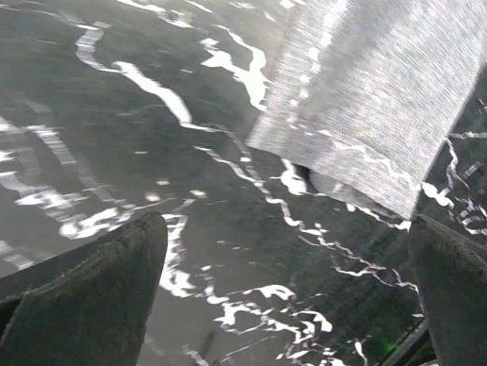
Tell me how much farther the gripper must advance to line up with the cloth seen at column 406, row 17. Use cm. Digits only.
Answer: 12.1
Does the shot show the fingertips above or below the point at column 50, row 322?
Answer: above
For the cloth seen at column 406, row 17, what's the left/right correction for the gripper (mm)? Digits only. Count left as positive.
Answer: -64
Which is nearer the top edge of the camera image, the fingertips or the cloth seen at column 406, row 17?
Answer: the cloth seen at column 406, row 17
